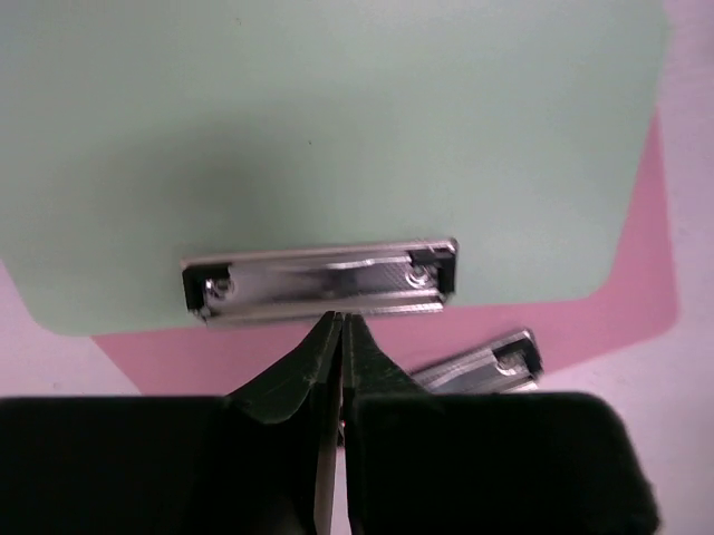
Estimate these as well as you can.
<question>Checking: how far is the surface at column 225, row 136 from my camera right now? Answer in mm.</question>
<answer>139 mm</answer>
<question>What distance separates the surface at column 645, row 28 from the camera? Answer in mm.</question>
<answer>130 mm</answer>
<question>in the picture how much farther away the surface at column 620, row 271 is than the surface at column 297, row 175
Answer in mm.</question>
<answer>24 mm</answer>
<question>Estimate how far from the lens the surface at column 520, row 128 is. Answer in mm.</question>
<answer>142 mm</answer>
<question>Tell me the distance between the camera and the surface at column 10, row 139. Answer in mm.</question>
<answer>136 mm</answer>
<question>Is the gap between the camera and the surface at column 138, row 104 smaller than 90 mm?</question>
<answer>no</answer>
